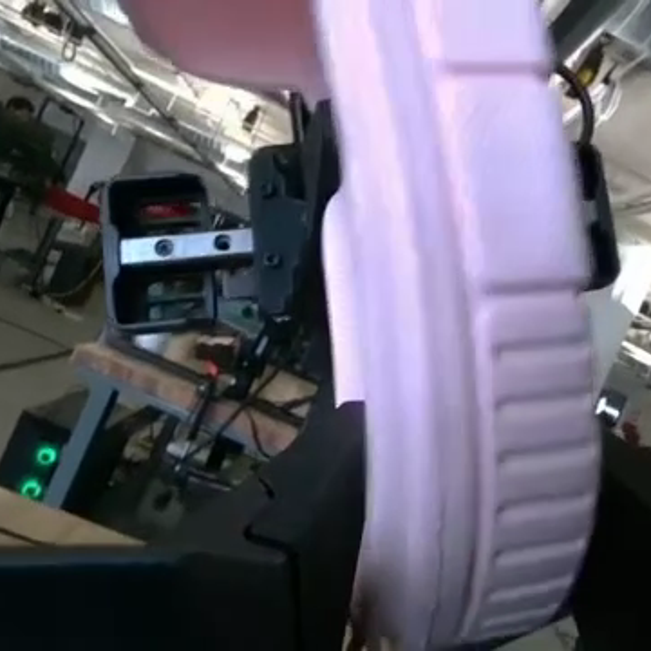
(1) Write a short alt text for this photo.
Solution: A tilted close-up of a ridged pale pink object in front of a cluttered workshop.
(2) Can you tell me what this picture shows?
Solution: A wrist or gripper camera view shows a large pale pink ridged object filling much of the frame, with black mechanical parts, a wooden-topped table and a messy workspace behind it.
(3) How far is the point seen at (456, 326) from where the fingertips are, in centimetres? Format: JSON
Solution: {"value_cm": 4.5}
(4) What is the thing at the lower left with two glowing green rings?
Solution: It looks like a dark computer case or similar electronic unit with two green lit rings on it.
